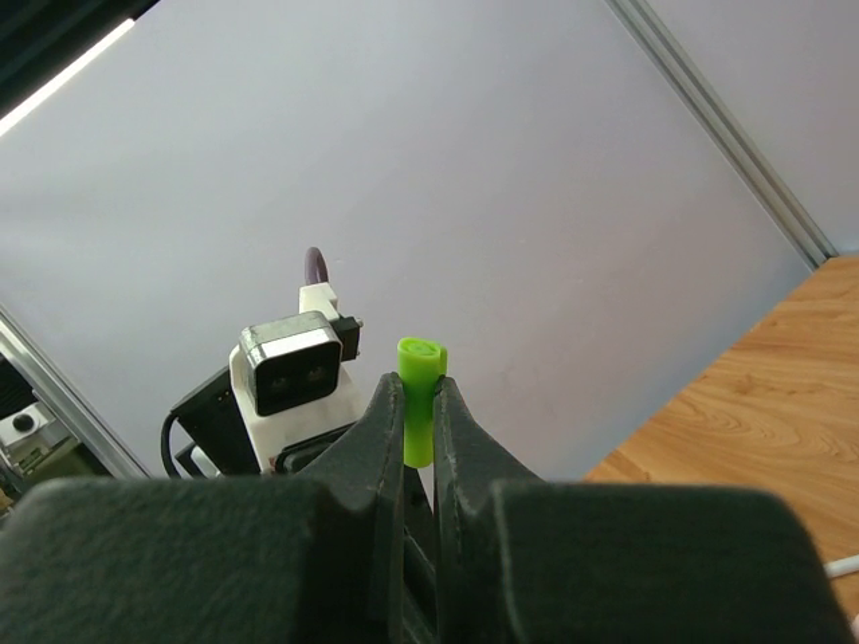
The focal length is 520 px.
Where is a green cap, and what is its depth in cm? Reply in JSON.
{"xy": [422, 358], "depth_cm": 13.5}
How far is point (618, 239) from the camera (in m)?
0.81
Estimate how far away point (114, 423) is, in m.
0.76
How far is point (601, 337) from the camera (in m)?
0.82
